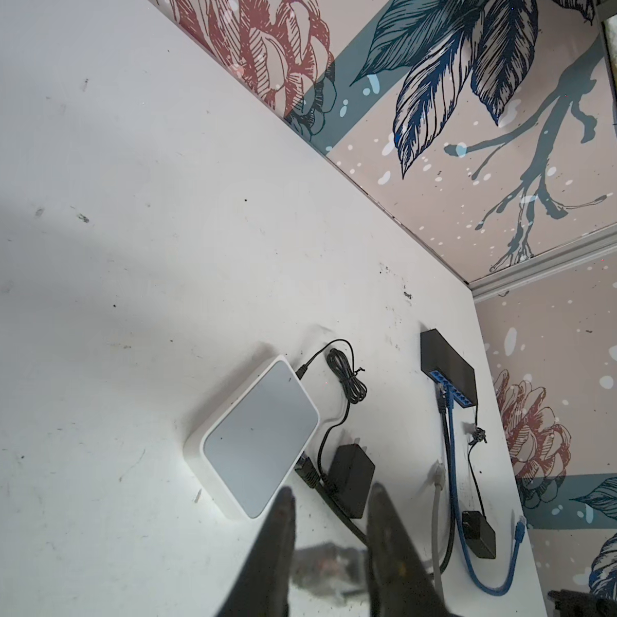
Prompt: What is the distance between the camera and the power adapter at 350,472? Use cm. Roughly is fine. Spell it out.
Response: Thirty-two centimetres.

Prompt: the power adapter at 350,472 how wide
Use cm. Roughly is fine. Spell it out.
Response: Four centimetres.

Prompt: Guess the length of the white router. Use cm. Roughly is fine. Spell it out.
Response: Ten centimetres.

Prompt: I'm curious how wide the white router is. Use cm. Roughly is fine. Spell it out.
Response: Seven centimetres.

